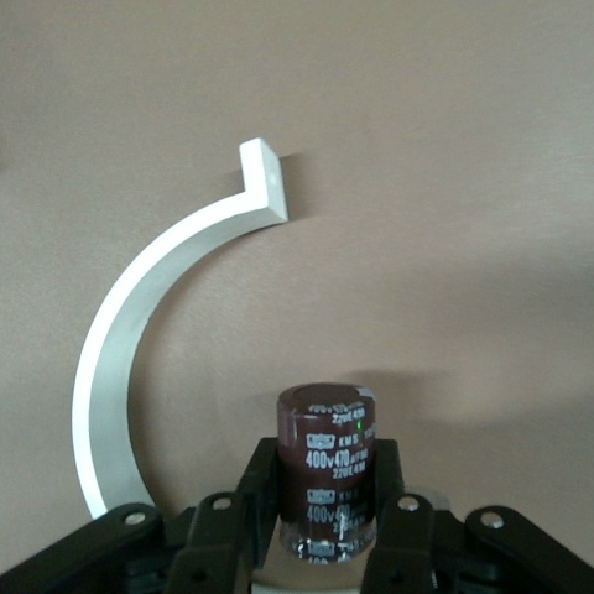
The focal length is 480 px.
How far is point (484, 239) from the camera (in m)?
0.18
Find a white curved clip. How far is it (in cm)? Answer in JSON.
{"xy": [109, 475], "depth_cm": 17.5}
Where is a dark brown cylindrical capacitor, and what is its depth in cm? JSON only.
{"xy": [326, 420], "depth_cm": 13.1}
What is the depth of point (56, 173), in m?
0.19
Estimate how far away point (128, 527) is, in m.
0.11
